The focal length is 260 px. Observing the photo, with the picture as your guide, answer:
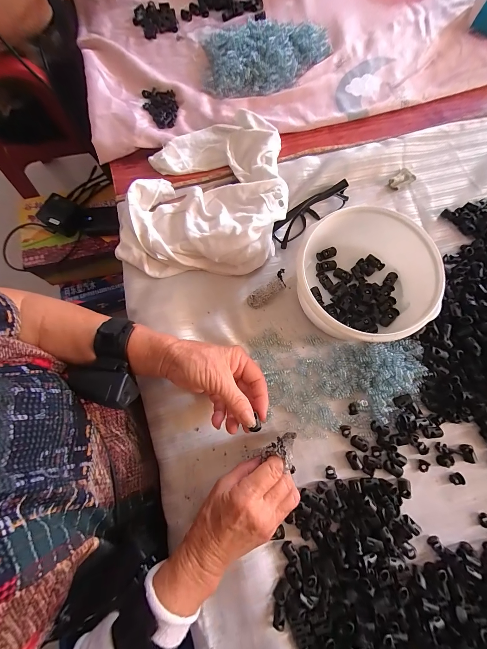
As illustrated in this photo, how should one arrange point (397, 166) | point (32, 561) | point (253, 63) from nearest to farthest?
1. point (32, 561)
2. point (397, 166)
3. point (253, 63)

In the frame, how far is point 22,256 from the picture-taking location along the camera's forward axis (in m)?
0.744

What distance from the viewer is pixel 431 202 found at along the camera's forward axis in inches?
15.79

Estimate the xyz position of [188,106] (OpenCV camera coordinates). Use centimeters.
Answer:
(-9.6, -38.0, 46.4)

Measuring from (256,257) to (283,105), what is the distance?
12.53 inches

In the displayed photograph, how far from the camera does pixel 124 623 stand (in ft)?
0.759

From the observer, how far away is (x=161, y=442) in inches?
12.96

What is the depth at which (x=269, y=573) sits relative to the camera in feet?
0.952

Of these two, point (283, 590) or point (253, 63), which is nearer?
point (283, 590)

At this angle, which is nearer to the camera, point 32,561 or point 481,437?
point 32,561

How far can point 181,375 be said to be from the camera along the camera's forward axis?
0.912ft

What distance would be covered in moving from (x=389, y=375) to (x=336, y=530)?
191mm

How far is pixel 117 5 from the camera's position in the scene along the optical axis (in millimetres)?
634

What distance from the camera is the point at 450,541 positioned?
298 mm

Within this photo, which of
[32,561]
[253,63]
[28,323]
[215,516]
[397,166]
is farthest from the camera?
[253,63]

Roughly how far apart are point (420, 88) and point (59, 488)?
74.7 centimetres

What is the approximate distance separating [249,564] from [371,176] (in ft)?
1.775

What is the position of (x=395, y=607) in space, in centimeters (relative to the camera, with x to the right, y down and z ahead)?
(16.2, 30.1, 27.8)

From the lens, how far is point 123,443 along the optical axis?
1.080ft

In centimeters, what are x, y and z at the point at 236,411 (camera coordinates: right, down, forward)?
(-0.7, 9.0, 27.0)

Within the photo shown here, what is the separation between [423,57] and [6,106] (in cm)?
80.9

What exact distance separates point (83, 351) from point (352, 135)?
51.3cm

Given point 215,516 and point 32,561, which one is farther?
point 215,516
